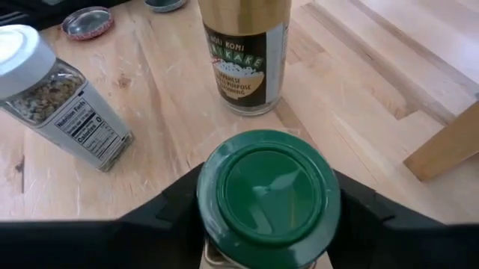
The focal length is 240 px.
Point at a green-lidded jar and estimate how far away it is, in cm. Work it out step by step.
Pixel: (268, 190)
Opposite edges: (198, 199), (339, 199)
Apparent size = 339 − 198 = 141 px
Actual size ≈ 4.1 cm
Distance from the camera = focal length × actual size / apparent size = 240 × 4.1 / 141 = 7.0 cm
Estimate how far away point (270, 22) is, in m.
0.142
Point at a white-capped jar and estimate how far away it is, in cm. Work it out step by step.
Pixel: (50, 97)
Opposite edges: (28, 125), (79, 72)
Apparent size = √((79 − 28)² + (125 − 72)²) = 74 px
Actual size ≈ 4.2 cm
Distance from the camera = focal length × actual size / apparent size = 240 × 4.2 / 74 = 13.6 cm
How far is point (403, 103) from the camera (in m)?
0.214
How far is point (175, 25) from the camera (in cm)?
30.0
